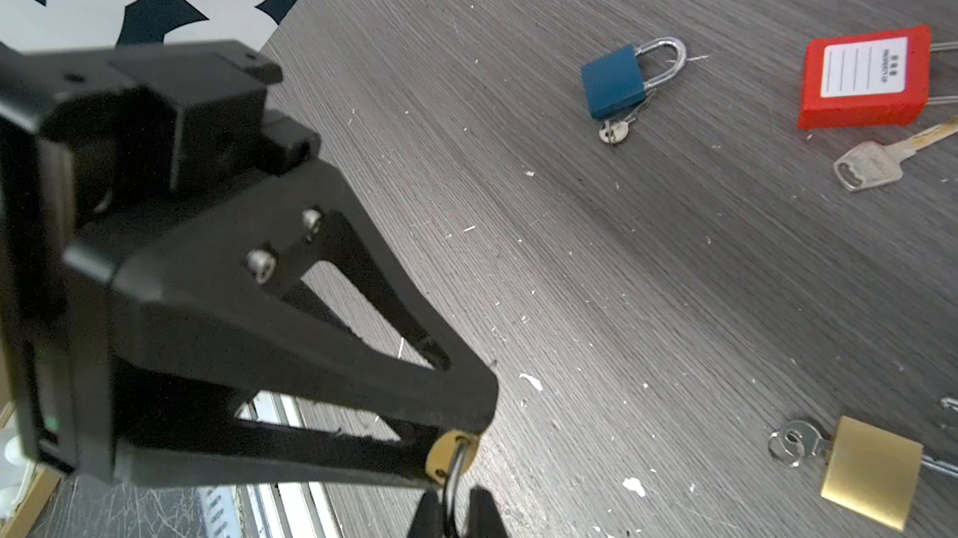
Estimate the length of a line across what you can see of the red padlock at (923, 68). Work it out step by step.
True size ≈ 3.7 cm
Endpoints: (918, 26), (928, 103)
Apparent size = √((928 − 918)² + (103 − 26)²) = 78 px
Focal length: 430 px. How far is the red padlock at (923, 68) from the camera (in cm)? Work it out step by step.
Depth = focal length × true size ÷ apparent size = 430 × 3.7 ÷ 78 = 20.4 cm
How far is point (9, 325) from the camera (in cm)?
8.7
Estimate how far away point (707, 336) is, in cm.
23.0
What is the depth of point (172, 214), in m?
0.085
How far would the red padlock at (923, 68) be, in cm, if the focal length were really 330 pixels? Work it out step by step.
Depth = focal length × true size ÷ apparent size = 330 × 3.7 ÷ 78 = 15.7 cm
